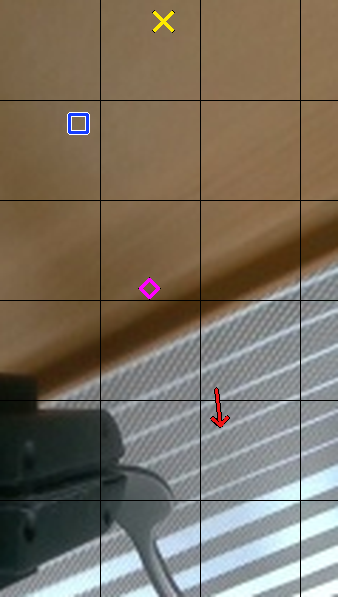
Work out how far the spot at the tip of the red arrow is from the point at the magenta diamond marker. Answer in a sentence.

My estimate is 2.2 in.

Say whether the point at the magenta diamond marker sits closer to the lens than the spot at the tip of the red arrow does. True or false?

True

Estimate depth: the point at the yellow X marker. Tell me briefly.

About 5.4 in.

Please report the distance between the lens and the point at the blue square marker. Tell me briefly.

Looks like 5.5 in.

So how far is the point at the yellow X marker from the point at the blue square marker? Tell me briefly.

About 1.0 in.

